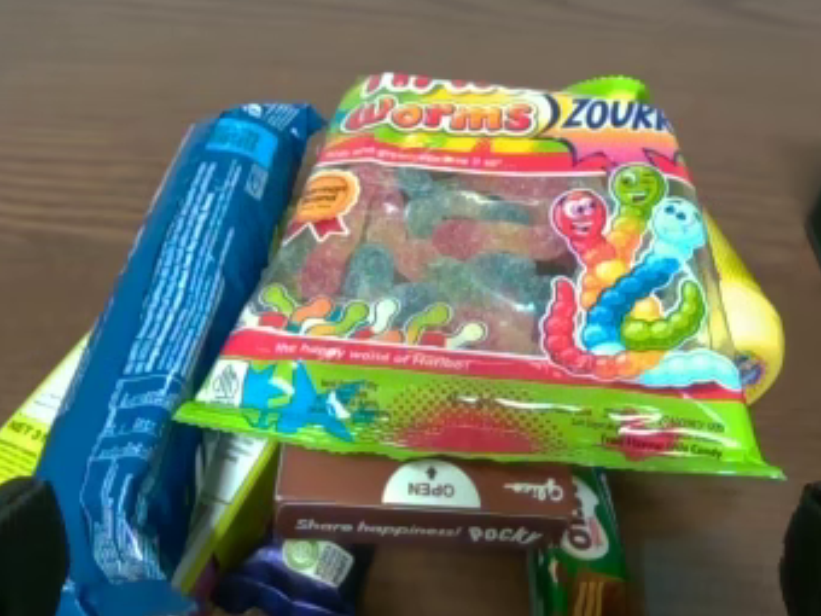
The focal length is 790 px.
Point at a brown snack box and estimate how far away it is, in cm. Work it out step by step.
Location: (351, 498)
Edge pixels: (275, 492), (574, 511)
Apparent span = sqrt((574 - 275)**2 + (511 - 492)**2) = 300 px
Real span ~ 7.4 cm
Distance = focal length * real span / apparent span = 790 * 7.4 / 300 = 19.5 cm
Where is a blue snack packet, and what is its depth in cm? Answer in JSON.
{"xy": [119, 452], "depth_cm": 18.4}
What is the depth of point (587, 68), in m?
0.44
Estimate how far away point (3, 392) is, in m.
0.27
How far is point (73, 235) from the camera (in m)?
0.33
